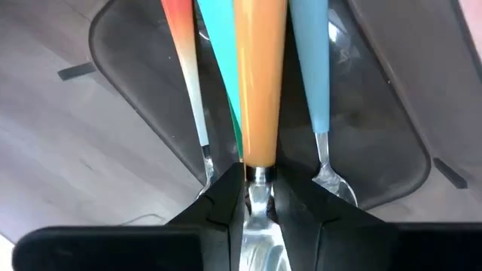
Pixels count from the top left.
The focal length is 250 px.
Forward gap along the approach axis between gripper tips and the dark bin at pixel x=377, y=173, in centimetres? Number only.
2.7

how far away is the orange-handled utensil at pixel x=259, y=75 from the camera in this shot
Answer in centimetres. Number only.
7.3

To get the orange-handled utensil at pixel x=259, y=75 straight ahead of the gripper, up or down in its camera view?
up

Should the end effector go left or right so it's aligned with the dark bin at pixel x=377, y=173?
right

